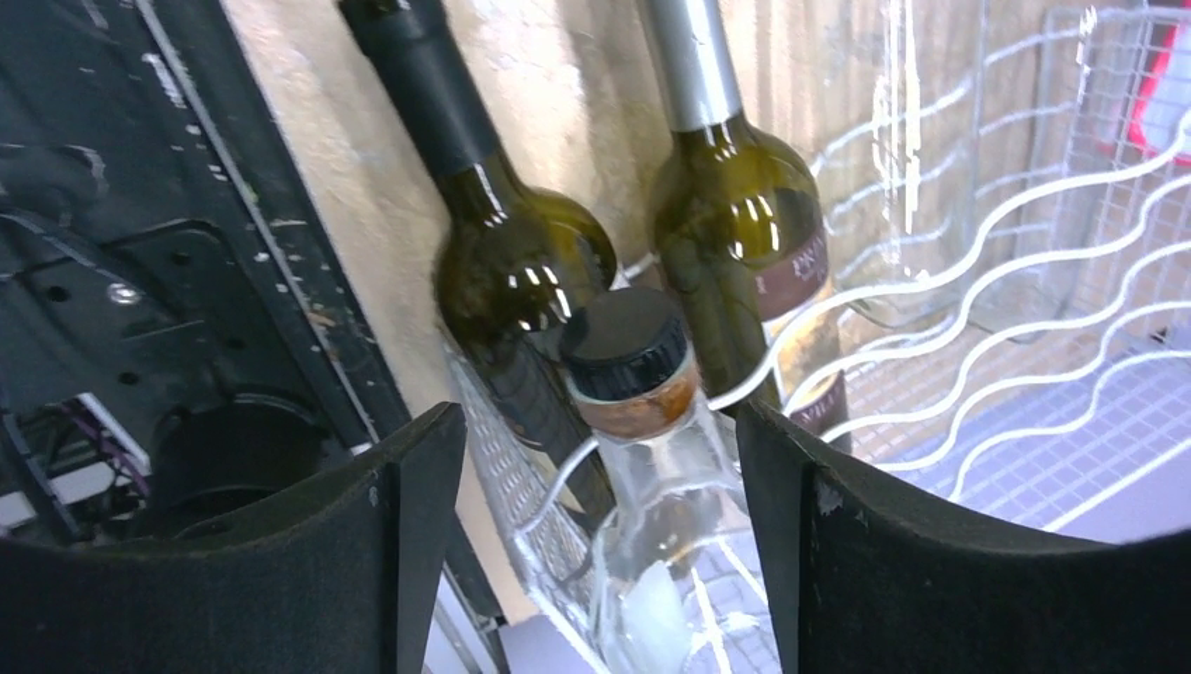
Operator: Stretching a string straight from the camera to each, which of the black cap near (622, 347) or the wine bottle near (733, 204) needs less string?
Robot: the black cap
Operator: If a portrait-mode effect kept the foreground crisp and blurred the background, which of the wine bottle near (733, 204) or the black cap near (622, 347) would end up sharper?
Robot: the black cap
